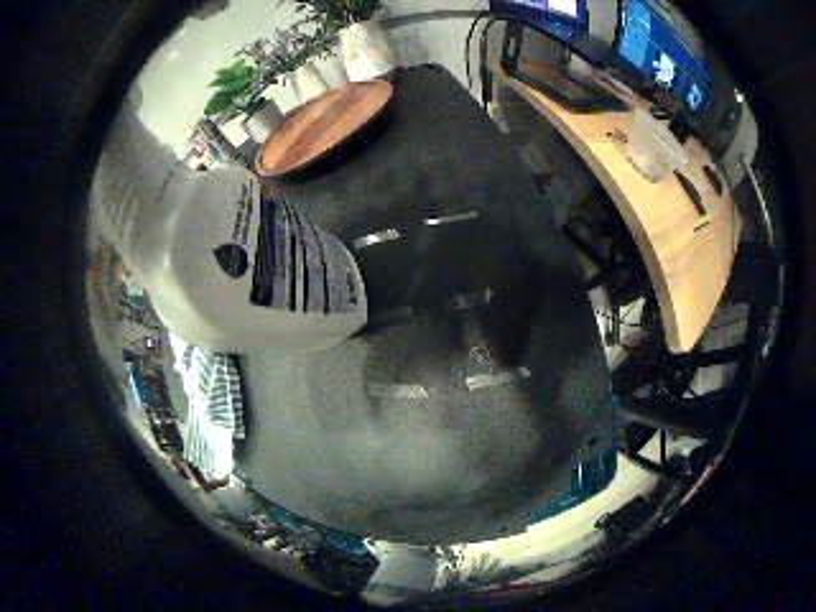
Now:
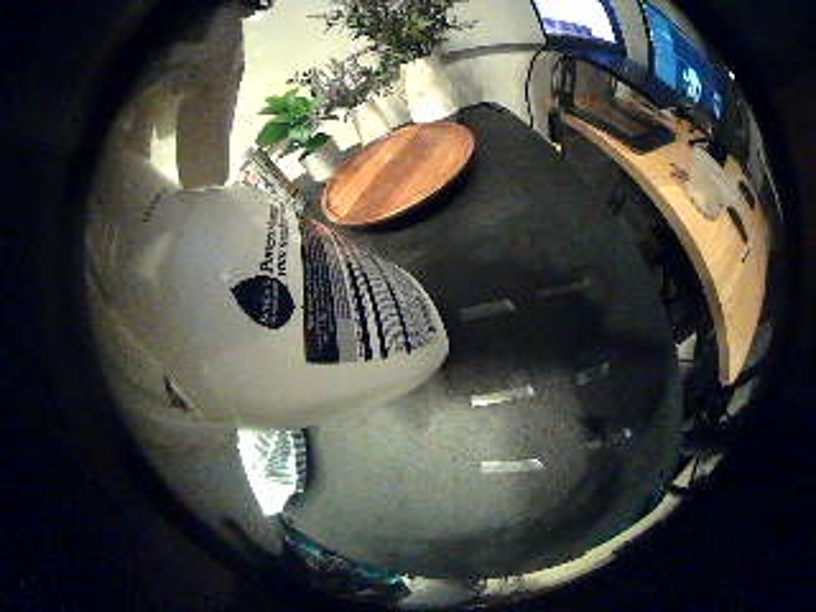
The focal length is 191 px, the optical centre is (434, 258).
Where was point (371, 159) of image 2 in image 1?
[302, 117]
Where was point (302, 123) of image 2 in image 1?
[243, 90]
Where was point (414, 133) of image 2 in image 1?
[346, 91]
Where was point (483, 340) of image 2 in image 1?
[374, 261]
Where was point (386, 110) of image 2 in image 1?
[325, 72]
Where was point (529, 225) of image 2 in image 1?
[430, 163]
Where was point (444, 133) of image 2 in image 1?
[369, 88]
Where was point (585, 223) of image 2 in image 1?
[487, 160]
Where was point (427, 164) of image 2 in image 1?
[348, 114]
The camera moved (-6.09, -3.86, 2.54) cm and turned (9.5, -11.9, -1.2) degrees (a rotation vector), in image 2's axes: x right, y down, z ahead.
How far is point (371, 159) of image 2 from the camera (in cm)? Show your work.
In image 1: (302, 117)
Lens distortion: too large to triangulate
Estimated depth ≈ 31.3 cm
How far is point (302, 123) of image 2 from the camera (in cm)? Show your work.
In image 1: (243, 90)
Lens distortion: too large to triangulate
Estimated depth ≈ 25.5 cm
